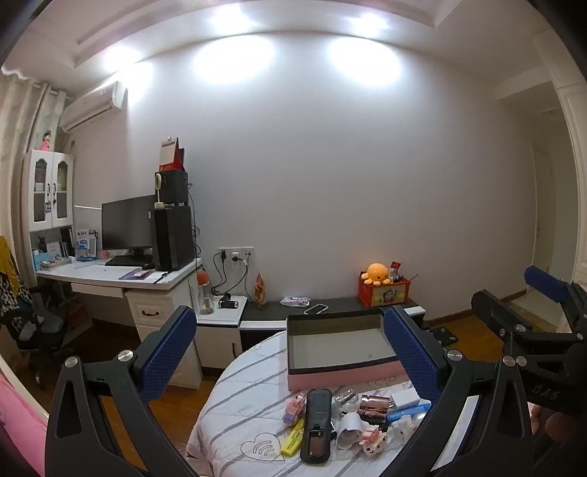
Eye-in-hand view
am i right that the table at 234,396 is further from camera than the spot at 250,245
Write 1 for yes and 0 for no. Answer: 0
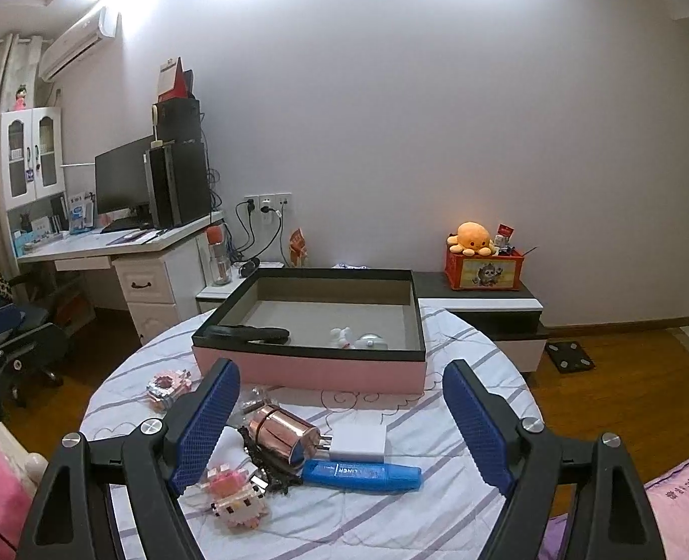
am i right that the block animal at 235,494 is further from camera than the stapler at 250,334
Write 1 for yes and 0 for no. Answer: 0
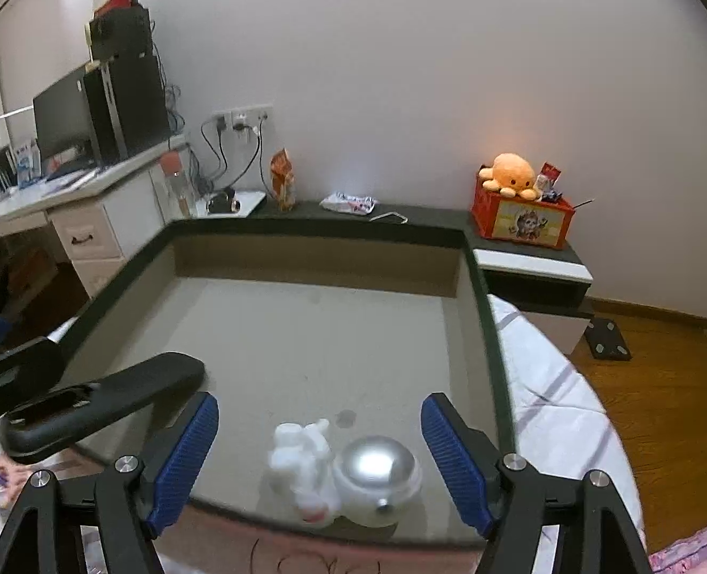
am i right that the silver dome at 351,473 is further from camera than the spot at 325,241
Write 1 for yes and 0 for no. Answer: 0
